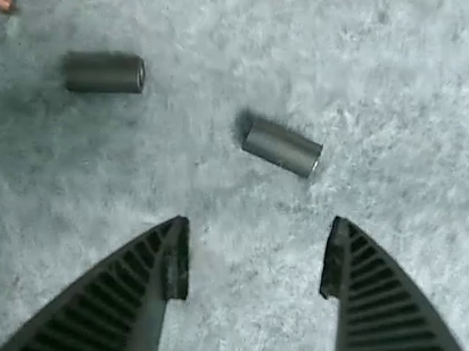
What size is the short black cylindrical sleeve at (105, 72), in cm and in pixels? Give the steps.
Actual size ≈ 3.7 cm
Edges: (63, 71), (145, 73)
Size in the image = √((145 - 63)² + (73 - 71)²) = 82 px
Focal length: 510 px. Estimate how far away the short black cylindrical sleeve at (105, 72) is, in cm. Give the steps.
Depth = focal length × actual size / size in the image = 510 × 3.7 / 82 = 23.0 cm
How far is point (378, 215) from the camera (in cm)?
23.9
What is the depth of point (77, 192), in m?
0.236
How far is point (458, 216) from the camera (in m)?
0.240
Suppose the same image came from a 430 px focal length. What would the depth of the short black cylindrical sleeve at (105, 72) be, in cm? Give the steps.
Depth = focal length × actual size / size in the image = 430 × 3.7 / 82 = 19.4 cm
